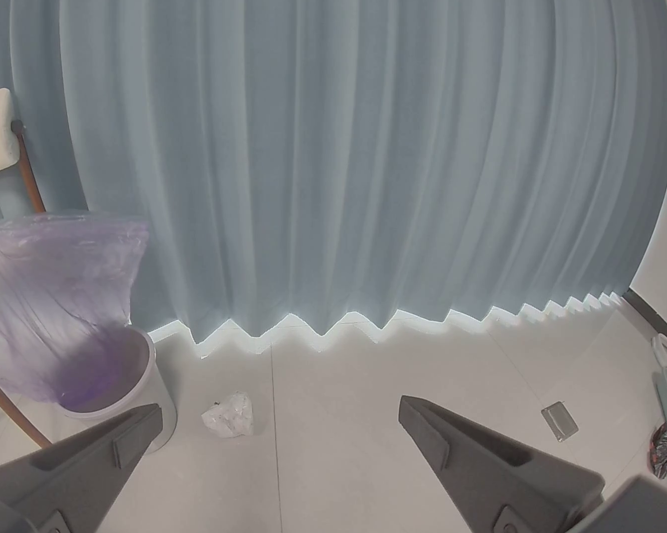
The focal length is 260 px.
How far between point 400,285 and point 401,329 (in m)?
0.216

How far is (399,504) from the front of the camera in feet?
1.361

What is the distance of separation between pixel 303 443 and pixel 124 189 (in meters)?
0.735

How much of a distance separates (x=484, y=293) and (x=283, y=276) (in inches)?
25.88

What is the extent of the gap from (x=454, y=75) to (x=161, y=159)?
0.636m

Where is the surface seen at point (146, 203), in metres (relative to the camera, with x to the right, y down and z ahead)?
(-0.434, -0.157, 0.506)

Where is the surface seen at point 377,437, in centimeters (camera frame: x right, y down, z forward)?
(12.0, 40.6, 55.7)

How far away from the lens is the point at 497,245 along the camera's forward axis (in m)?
0.722

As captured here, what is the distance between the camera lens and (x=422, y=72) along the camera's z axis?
468 mm

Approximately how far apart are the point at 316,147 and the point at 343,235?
0.219 meters

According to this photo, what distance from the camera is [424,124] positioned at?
1.703 ft

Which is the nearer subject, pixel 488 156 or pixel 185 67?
pixel 185 67

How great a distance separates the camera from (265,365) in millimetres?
703

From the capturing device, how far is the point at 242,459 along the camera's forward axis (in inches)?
18.06

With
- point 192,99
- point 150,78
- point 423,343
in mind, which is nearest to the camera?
point 150,78

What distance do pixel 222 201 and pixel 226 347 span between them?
45.3 cm

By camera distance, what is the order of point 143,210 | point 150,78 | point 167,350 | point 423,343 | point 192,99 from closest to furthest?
point 150,78 → point 192,99 → point 143,210 → point 167,350 → point 423,343

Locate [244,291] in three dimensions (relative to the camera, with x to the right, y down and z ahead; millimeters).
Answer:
(-234, 64, 656)

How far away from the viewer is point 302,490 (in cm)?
42.4

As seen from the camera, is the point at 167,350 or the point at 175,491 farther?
the point at 167,350

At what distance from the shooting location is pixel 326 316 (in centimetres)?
76.0

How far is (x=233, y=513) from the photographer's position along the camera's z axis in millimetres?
350

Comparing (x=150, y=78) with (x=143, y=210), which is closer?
(x=150, y=78)
